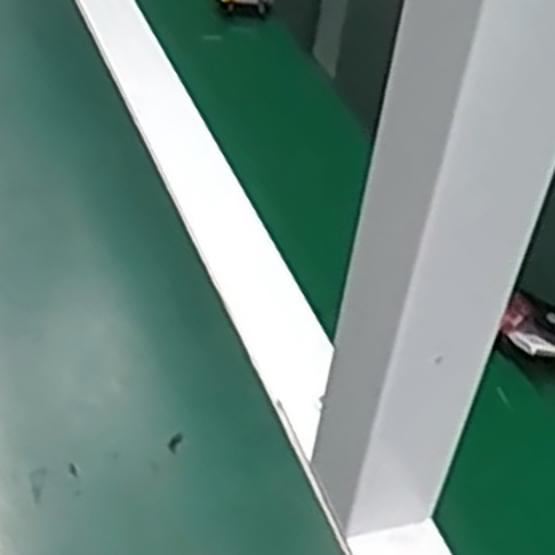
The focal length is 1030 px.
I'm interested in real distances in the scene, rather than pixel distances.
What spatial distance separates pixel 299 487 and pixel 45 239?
0.650 ft

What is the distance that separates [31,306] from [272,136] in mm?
240

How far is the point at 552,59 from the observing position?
0.285 metres

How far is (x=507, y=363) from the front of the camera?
1.621ft

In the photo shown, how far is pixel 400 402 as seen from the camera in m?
0.364

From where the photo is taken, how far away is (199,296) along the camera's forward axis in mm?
511

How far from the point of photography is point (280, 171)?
663 millimetres

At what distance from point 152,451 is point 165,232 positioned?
0.145 m

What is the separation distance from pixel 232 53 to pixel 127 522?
0.415m

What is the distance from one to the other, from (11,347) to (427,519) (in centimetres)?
20.6

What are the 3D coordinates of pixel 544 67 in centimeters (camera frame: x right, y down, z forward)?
(7.1, -5.6, 28.6)

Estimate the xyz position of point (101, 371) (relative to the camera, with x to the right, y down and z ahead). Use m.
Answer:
(-0.081, 0.043, 0.467)

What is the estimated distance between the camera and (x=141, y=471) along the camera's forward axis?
0.430 meters

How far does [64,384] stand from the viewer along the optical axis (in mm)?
461

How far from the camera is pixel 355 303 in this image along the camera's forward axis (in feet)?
1.192

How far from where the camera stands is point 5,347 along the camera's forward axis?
0.480 metres

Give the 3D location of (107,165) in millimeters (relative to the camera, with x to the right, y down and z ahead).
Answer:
(-96, -63, 578)

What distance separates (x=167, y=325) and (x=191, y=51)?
0.291 metres
